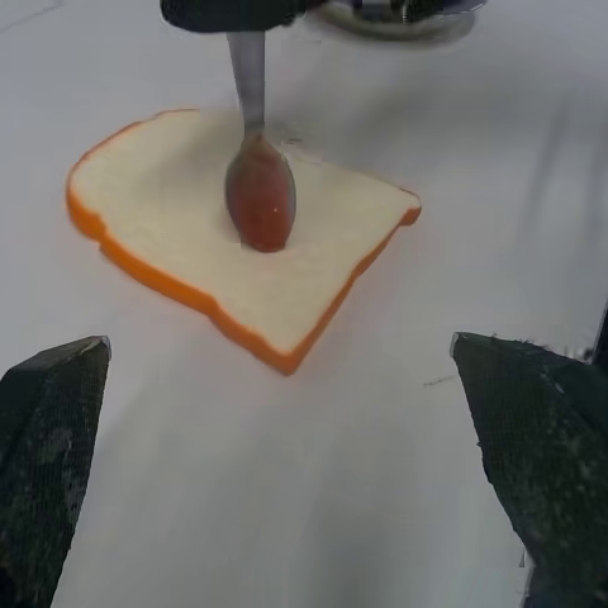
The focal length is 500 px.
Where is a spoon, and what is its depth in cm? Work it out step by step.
Location: (259, 183)
Edges: (259, 32), (259, 250)
Size in pixels = 250 - 32 = 218 px
Physical size ~ 7.7 cm
Distance from the camera = focal length * physical size / size in pixels = 500 * 7.7 / 218 = 17.7 cm
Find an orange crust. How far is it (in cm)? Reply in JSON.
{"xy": [90, 224], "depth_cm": 21.4}
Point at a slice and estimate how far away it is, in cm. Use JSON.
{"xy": [146, 189], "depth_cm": 22.2}
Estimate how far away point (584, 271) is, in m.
0.214
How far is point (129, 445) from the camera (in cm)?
16.0
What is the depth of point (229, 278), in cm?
19.3
